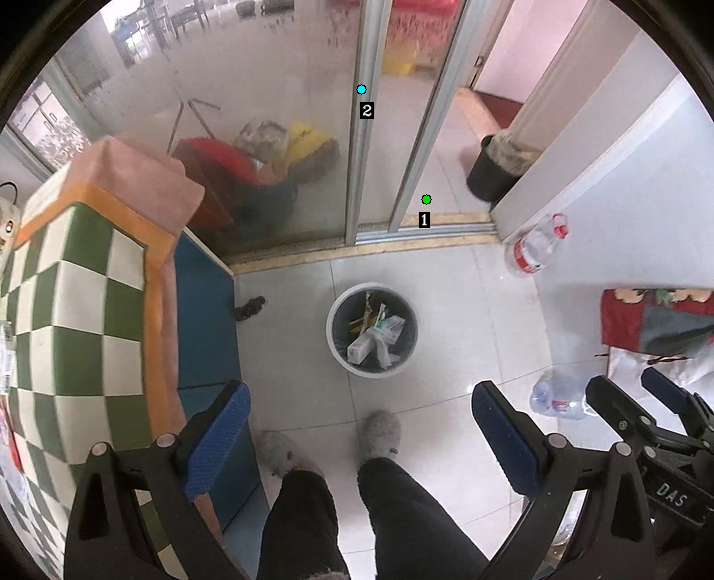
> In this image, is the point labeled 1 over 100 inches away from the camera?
Nope.
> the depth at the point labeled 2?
It's 14.4 inches away.
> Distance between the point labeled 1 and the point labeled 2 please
Looks like 31.4 inches.
